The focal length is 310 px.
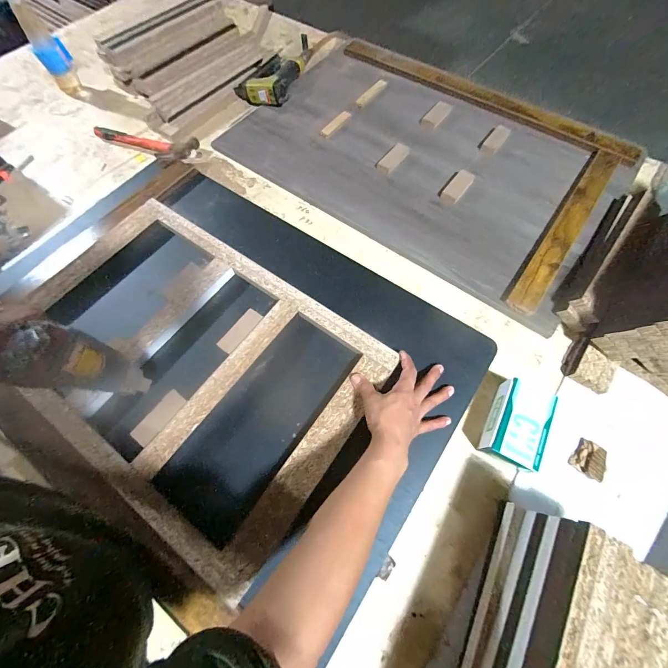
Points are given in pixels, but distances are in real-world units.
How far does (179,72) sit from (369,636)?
1.131 m

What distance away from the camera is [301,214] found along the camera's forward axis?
0.641 m

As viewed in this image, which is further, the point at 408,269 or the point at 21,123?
the point at 21,123

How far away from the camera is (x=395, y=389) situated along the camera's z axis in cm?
41.7

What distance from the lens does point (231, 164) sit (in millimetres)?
703

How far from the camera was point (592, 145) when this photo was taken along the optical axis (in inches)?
27.00

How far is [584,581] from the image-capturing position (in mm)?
272

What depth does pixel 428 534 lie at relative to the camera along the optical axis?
1.348 ft

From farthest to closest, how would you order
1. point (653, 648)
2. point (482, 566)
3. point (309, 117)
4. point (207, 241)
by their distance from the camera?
point (309, 117)
point (207, 241)
point (482, 566)
point (653, 648)

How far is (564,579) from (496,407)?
0.642 feet

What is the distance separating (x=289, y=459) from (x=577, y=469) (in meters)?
0.398

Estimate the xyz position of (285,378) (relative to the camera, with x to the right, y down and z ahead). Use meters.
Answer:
(-0.076, 0.069, 0.487)

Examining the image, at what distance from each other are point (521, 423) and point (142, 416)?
1.728 feet

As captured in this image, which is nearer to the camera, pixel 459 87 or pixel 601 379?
pixel 601 379

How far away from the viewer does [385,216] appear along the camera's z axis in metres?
0.596

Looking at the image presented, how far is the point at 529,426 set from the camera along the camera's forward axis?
0.413m

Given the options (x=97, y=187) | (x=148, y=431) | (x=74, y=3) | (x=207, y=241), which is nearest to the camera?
(x=148, y=431)

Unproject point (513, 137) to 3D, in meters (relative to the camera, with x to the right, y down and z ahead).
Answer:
(0.402, -0.441, 0.699)

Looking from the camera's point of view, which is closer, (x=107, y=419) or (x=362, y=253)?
(x=107, y=419)

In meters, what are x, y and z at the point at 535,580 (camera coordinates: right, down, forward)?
(0.204, 0.249, 0.315)

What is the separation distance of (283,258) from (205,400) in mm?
293

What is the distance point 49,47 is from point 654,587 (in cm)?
141.5

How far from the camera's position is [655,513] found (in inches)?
16.23
